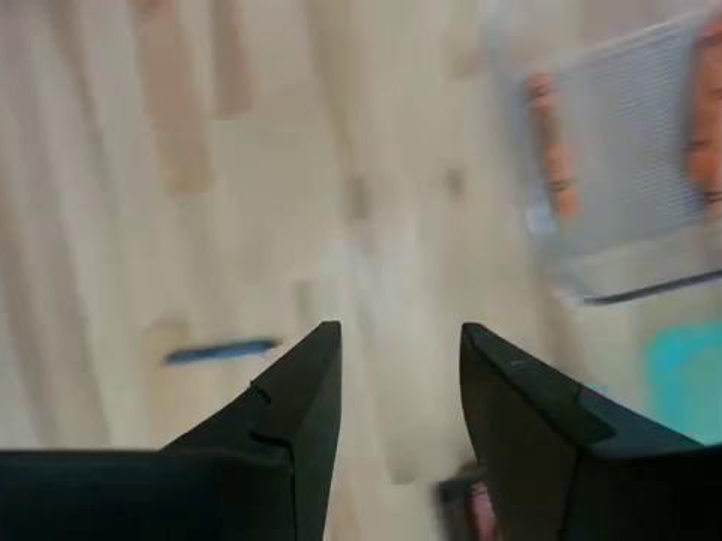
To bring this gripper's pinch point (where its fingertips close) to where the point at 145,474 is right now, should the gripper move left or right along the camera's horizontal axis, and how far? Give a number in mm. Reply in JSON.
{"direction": "left", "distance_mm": 26}

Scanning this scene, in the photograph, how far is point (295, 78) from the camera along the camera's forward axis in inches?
13.71

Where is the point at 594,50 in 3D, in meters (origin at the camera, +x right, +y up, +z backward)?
(0.149, 0.140, -0.307)

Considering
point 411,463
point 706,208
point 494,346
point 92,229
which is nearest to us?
point 494,346

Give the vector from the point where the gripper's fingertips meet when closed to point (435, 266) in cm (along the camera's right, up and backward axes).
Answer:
(4.0, 2.0, -22.5)

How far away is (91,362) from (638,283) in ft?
1.33

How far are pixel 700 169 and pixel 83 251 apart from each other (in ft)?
1.45

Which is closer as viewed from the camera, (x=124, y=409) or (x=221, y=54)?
(x=221, y=54)

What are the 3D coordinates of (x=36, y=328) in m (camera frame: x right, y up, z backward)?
(-0.267, -0.048, -0.401)

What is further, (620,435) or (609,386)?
(609,386)

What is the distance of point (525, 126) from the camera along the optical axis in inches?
12.51

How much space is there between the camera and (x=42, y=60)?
390 millimetres

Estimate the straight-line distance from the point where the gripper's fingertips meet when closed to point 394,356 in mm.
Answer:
237

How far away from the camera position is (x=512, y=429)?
0.08m

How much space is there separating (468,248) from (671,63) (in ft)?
0.55

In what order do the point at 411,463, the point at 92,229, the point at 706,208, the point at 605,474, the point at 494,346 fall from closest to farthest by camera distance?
the point at 605,474, the point at 494,346, the point at 706,208, the point at 411,463, the point at 92,229

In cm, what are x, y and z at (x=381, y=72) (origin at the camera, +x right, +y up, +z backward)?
(1.4, 13.6, -33.6)

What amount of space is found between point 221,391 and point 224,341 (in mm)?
38

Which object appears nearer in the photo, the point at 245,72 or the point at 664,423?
the point at 664,423

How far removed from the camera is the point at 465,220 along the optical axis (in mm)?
329

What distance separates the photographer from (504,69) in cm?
31.9

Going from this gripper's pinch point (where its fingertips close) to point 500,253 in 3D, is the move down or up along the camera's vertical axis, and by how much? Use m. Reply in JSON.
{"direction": "up", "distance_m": 0.029}

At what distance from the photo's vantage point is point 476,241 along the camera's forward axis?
0.33 metres

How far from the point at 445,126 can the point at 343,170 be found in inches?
2.98

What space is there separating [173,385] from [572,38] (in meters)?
0.37

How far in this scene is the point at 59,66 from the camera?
0.39m

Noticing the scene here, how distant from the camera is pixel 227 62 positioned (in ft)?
1.18
